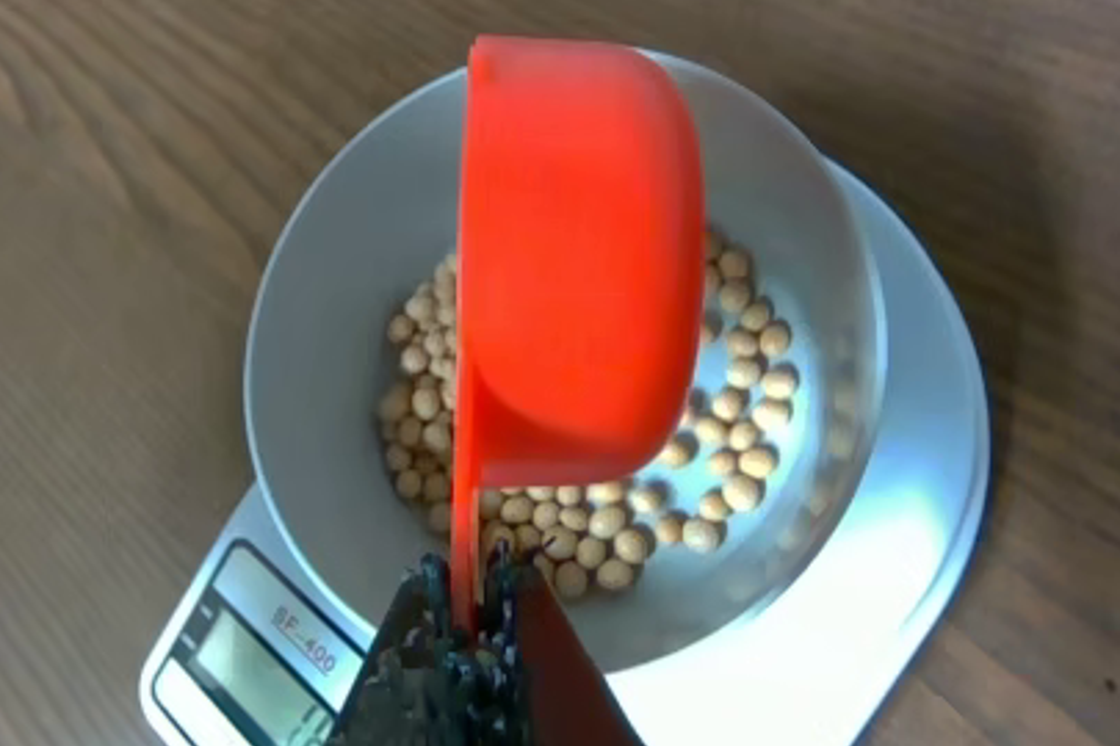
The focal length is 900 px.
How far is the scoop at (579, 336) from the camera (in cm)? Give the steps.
Actual size ≈ 2.6 cm
Edge pixels: (459, 333), (697, 340)
Apparent size = sqrt((697 - 459)^2 + (340 - 333)^2) = 238 px
Distance = focal length * actual size / apparent size = 900 * 2.6 / 238 = 9.8 cm
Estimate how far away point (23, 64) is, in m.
0.365
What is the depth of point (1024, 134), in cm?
21.7
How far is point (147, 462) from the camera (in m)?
0.290
